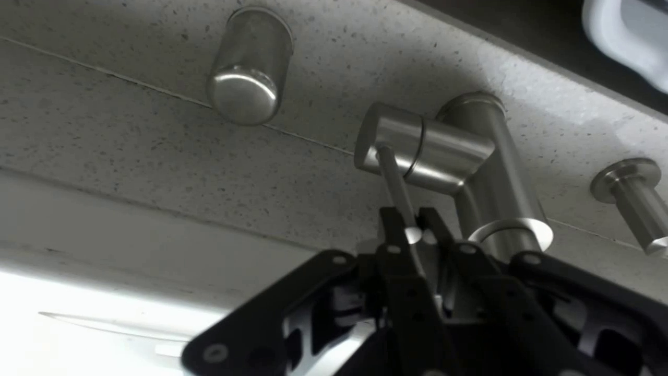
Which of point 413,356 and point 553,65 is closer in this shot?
point 413,356

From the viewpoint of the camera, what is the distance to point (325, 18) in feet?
0.800

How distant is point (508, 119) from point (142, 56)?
0.273 metres

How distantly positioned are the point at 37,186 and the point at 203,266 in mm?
99

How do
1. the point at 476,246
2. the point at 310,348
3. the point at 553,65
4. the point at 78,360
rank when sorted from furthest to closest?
1. the point at 553,65
2. the point at 78,360
3. the point at 476,246
4. the point at 310,348

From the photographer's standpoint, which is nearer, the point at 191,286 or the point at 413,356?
the point at 413,356

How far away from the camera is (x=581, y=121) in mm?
295

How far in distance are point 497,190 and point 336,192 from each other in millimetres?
115

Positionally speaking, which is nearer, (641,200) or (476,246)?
(476,246)

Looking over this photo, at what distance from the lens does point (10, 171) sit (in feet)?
0.674

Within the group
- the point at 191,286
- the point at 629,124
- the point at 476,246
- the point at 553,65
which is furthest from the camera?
the point at 629,124

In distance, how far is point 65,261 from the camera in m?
0.171

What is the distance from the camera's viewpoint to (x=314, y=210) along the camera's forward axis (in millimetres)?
272

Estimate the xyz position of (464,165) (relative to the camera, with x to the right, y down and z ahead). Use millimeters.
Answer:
(79, -15, 238)

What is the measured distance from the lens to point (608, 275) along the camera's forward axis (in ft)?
1.222

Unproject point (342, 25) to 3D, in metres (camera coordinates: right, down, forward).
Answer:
(0.004, -0.106, 0.248)

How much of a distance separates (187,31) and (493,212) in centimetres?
22.6

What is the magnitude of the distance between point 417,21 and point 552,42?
0.465 ft

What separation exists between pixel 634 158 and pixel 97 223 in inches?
15.60

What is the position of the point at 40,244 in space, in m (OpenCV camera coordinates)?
(-0.135, 0.025, 0.174)

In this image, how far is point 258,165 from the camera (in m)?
0.279

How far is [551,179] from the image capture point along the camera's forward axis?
341mm

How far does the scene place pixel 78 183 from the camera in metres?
0.217
